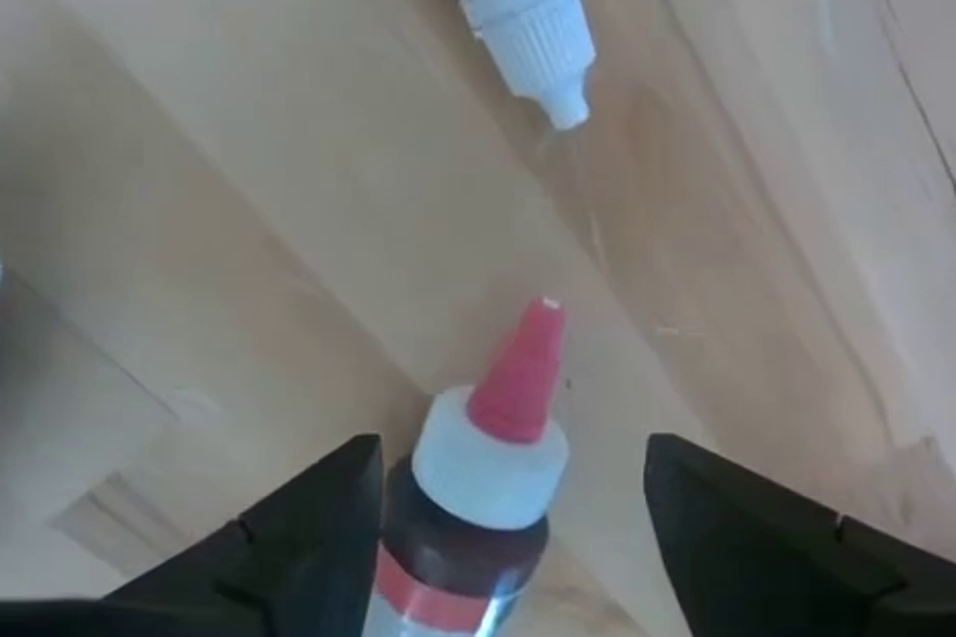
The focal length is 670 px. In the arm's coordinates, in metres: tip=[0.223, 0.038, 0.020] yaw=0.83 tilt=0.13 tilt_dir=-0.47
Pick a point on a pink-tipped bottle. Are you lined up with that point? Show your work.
Pink-tipped bottle: pixel (470, 509)
Going straight down, the gripper lands at: (508, 420)
Gap right in the picture ~ -0.007 m
Gap up in the picture ~ -0.015 m
Picture right, in the arm's axes = (cos(yaw), sin(yaw)) = (cos(0.83), sin(0.83)) = (0.675, 0.738)
Picture up, in the arm's axes = (-sin(yaw), cos(yaw)) = (-0.738, 0.675)
Move = gap right * picture right + gap up * picture up = -0.007 * (0.675, 0.738) + (-0.015) * (-0.738, 0.675) = (0.006, -0.015) m
Goal = tip + move = (0.223, 0.038) + (0.006, -0.015) = (0.229, 0.023) m
Distance to move = sqrt(0.006**2 + (-0.015)**2) = 0.016 m
Lined up (within 0.02 m)? 0.016 < 0.02, so yes
